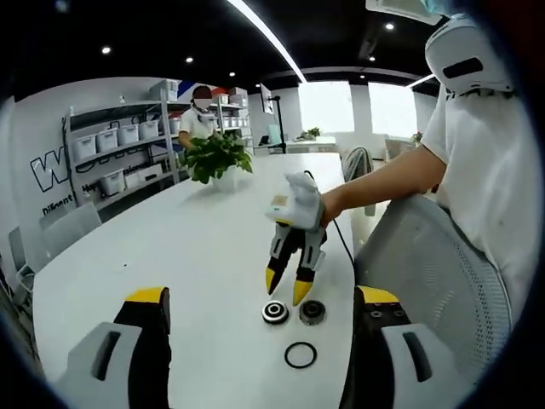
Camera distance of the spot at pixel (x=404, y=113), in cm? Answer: 401.8 centimeters.
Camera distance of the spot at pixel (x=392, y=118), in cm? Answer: 426.2 centimeters.
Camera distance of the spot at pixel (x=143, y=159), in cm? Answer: 232.1 centimeters.
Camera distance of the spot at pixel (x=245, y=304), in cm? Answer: 29.2 centimeters.
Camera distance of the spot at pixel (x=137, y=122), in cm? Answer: 207.1 centimeters.
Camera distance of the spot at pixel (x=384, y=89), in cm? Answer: 396.7 centimeters.
